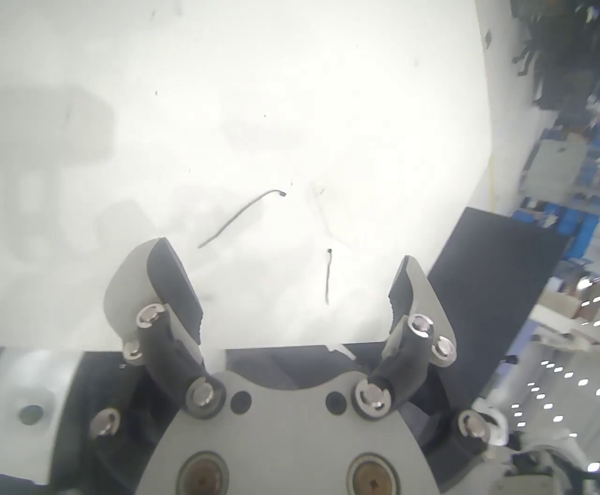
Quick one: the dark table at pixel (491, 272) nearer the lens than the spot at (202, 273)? No.
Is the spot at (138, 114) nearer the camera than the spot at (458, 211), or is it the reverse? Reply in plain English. The nearer one is the spot at (138, 114).
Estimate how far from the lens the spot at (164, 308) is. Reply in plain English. Somewhere near 80 millimeters.
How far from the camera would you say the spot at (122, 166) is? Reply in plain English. 139 millimeters from the camera.
